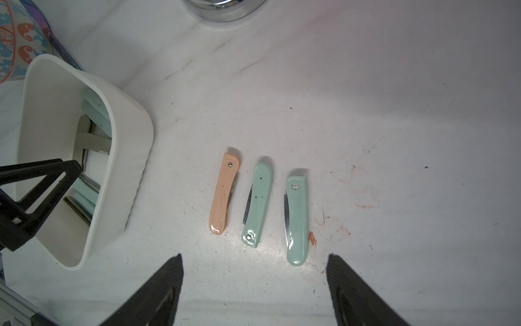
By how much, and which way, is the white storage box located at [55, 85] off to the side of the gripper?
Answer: 270 mm to the left
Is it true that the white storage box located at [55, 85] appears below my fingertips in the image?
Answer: no
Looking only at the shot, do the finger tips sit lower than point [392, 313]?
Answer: no
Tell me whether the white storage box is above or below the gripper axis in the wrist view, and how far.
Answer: 65 mm up
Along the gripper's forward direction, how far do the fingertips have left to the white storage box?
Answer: 200 mm
